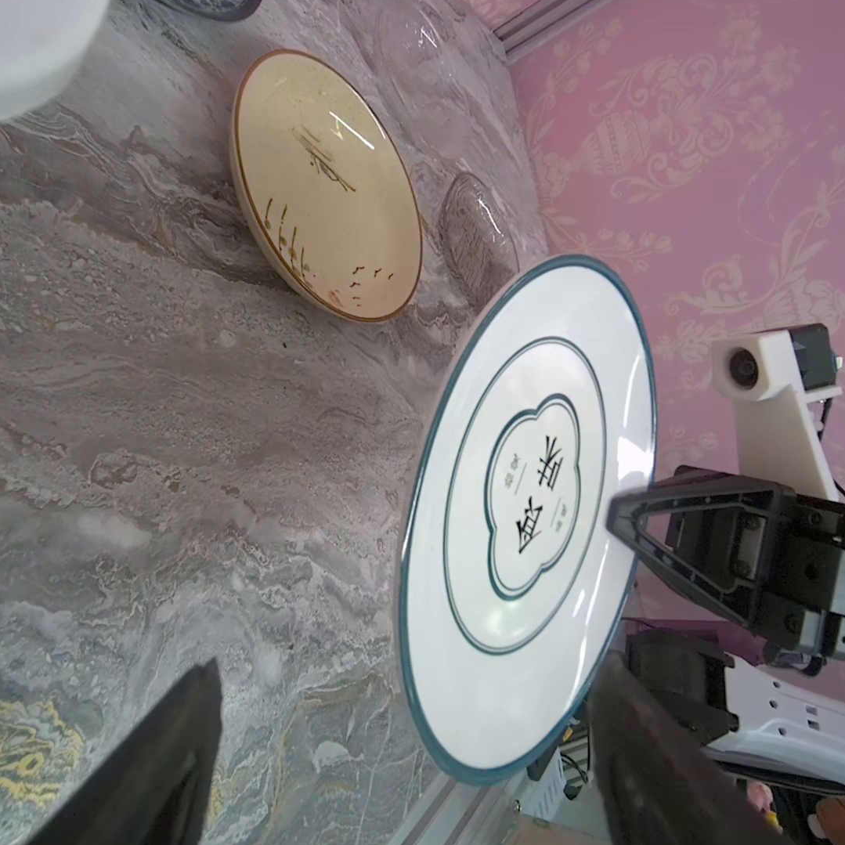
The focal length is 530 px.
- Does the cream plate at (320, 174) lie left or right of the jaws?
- Left, I think.
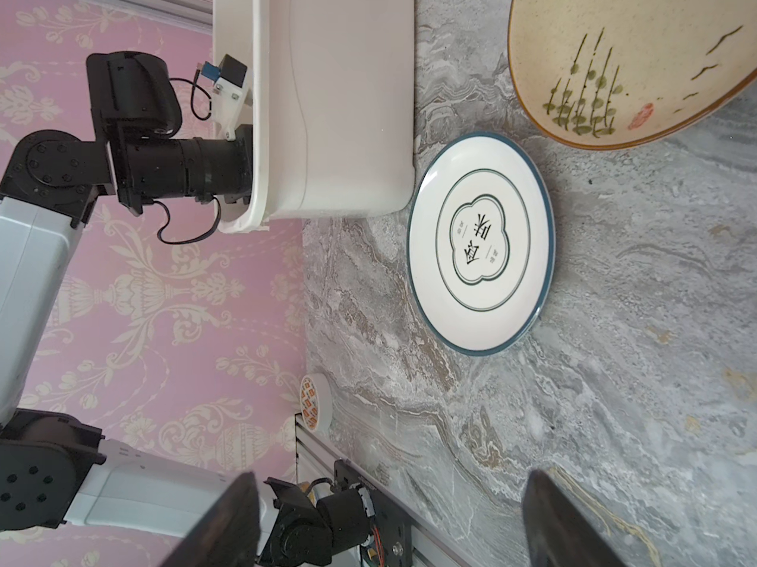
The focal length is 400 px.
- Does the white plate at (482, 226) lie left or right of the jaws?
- Right, I think.
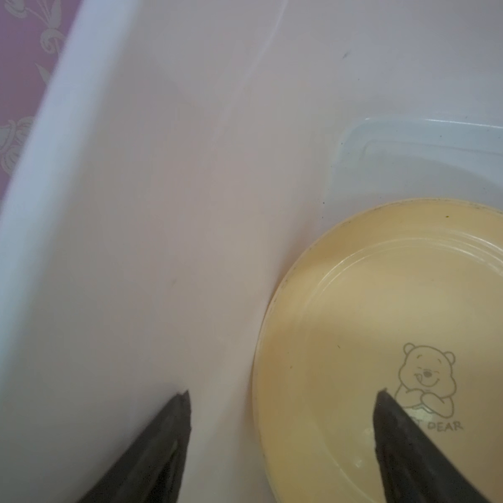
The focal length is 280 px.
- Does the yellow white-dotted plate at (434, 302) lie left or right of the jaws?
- Right, I think.
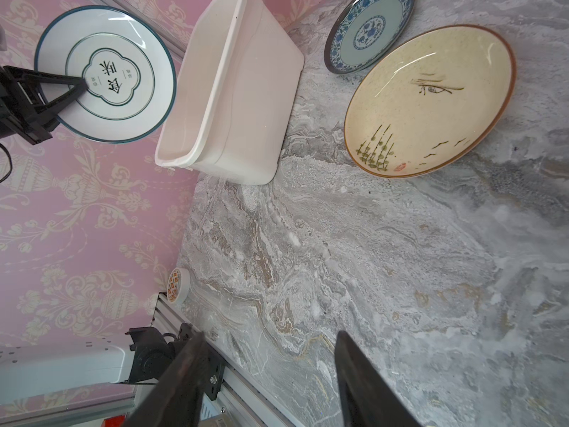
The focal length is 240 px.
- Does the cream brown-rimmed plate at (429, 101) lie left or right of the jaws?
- Right, I think.
